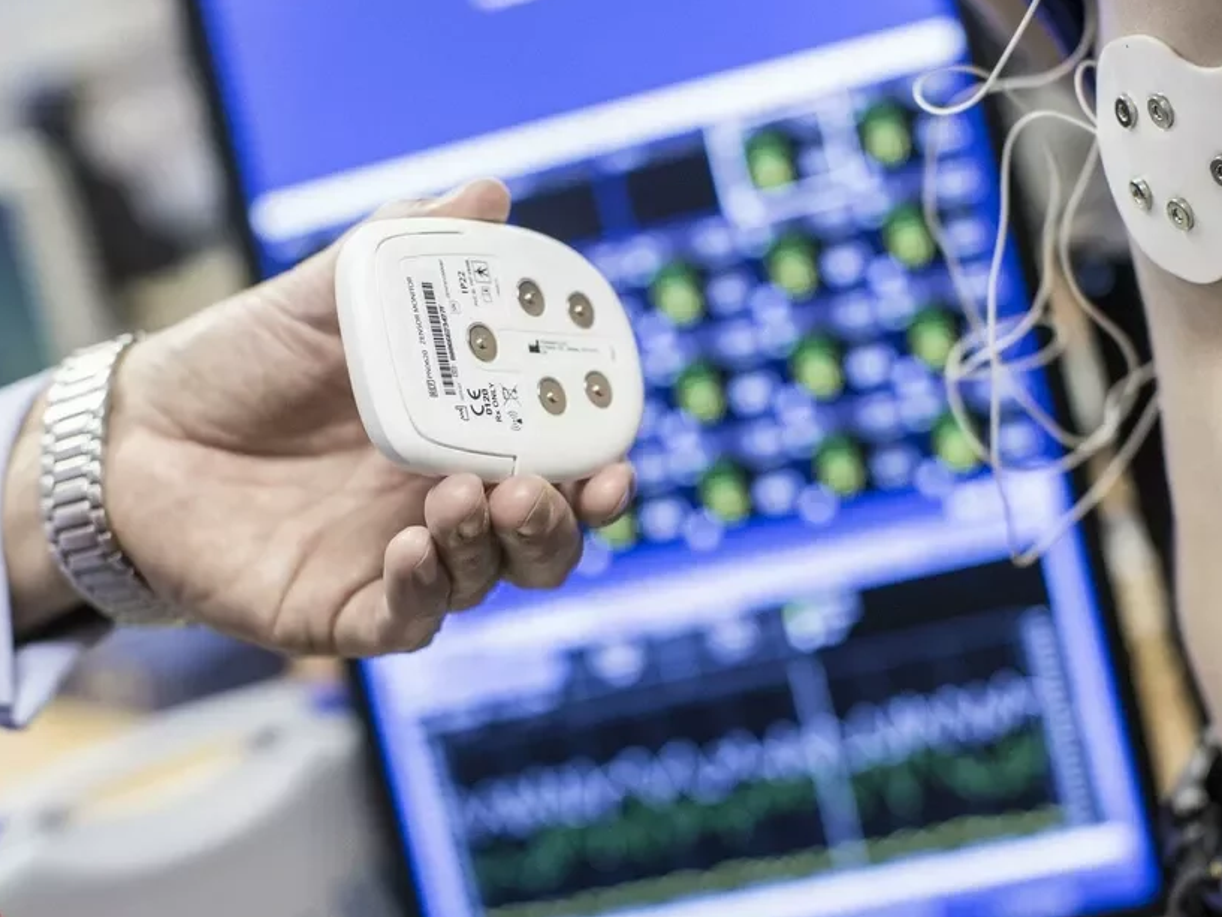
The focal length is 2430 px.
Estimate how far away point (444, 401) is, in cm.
64.2
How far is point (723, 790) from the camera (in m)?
0.98
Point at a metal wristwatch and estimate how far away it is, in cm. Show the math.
Position in the image: (88, 491)
Edges: (69, 356), (115, 621)
Size in the image = sqrt((115 - 69)**2 + (621 - 356)**2) = 269 px
Actual size ~ 8.3 cm
Depth = focal length * actual size / size in the image = 2430 * 8.3 / 269 = 75.0 cm
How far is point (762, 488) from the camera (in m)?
0.96
